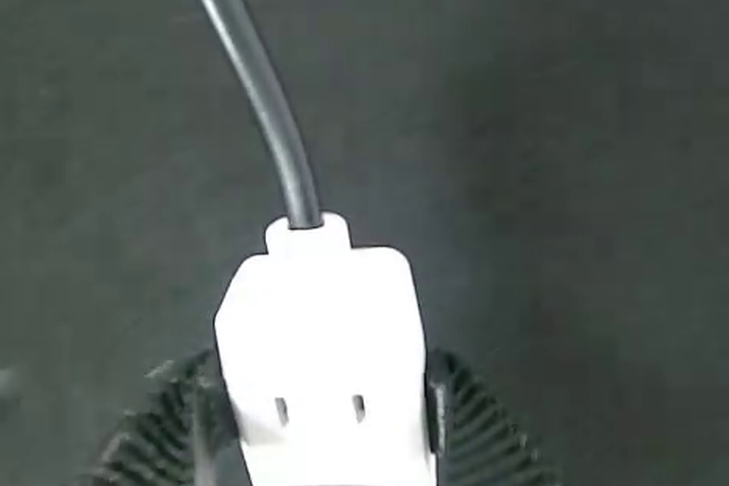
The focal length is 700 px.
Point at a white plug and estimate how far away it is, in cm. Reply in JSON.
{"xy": [317, 320], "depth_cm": 11.3}
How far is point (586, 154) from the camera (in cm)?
17.6
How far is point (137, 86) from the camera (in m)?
0.166
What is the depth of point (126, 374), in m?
0.188
